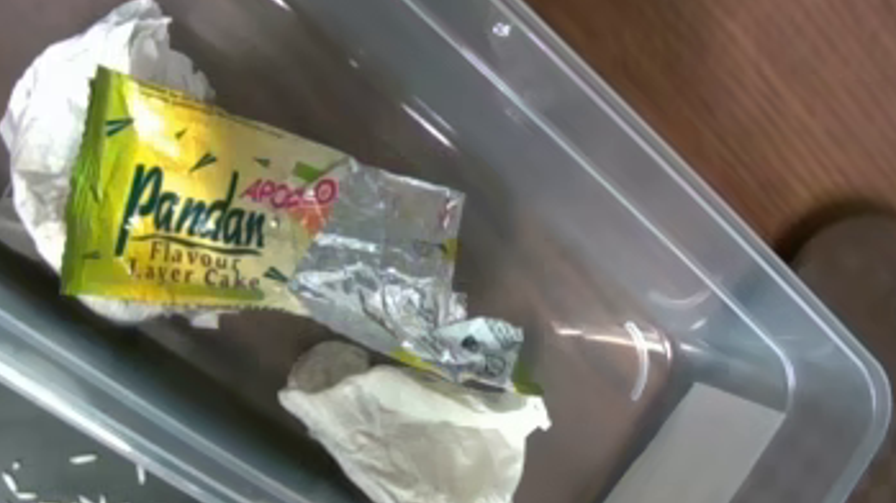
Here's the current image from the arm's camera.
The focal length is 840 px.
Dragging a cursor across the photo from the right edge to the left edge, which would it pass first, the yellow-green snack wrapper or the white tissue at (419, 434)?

The white tissue

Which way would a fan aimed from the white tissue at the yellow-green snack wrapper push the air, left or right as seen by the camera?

Left

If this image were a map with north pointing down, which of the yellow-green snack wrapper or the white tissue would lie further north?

The white tissue

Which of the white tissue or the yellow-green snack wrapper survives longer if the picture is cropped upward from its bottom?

The yellow-green snack wrapper

